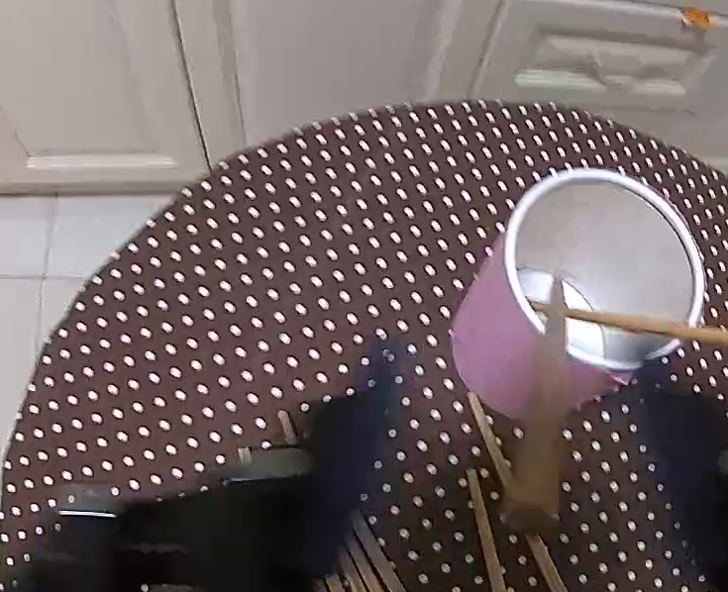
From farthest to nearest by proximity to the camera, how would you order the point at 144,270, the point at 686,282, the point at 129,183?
1. the point at 129,183
2. the point at 144,270
3. the point at 686,282

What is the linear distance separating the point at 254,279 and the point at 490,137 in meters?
0.163

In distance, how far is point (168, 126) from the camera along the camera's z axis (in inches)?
34.31

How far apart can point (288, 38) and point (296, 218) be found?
47.8 centimetres

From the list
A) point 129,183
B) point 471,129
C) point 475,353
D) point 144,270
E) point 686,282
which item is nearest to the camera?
point 686,282

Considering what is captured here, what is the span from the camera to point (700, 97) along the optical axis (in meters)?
0.831

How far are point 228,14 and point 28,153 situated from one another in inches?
19.35

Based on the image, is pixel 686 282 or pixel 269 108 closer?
pixel 686 282

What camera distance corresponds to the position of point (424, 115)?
1.158ft

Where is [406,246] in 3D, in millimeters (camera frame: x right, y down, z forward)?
(22, -26, 321)

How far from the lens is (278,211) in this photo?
0.326m

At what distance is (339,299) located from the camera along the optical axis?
30.9cm

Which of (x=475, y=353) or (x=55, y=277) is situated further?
(x=55, y=277)

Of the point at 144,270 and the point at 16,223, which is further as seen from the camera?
the point at 16,223

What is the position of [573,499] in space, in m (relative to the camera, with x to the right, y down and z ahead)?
(0.097, 0.103, 0.276)

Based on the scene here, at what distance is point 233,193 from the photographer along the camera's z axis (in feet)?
1.069

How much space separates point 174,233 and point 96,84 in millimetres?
585

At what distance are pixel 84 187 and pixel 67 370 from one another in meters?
0.860

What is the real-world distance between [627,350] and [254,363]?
0.173m

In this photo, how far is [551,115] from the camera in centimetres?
36.0

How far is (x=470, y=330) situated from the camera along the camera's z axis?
0.260 m

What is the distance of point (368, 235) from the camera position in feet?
1.058

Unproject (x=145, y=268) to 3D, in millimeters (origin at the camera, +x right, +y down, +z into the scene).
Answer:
(-116, -10, 308)
